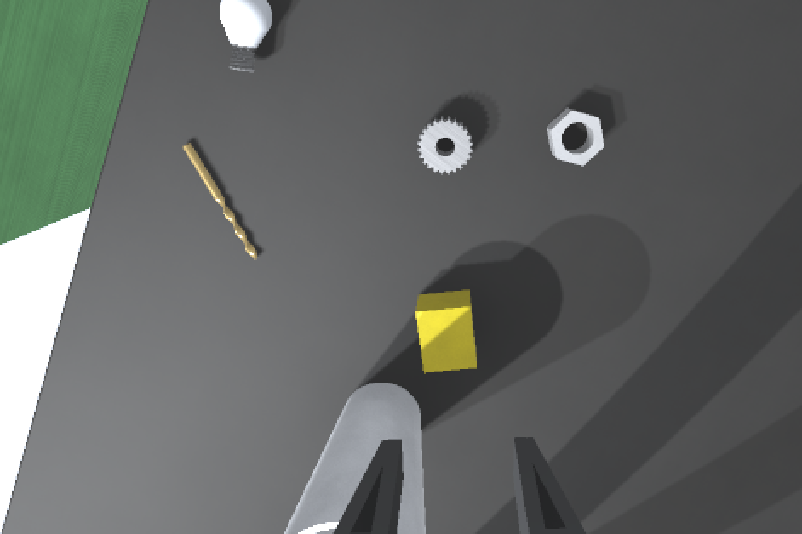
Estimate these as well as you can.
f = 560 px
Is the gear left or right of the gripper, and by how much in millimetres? left 5
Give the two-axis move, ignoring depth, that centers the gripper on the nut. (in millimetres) right 70, then up 46
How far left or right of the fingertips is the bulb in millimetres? left 97
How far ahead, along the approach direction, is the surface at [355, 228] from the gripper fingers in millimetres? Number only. 180
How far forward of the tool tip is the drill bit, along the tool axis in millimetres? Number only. 177
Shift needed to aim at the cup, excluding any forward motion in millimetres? left 53, then down 89
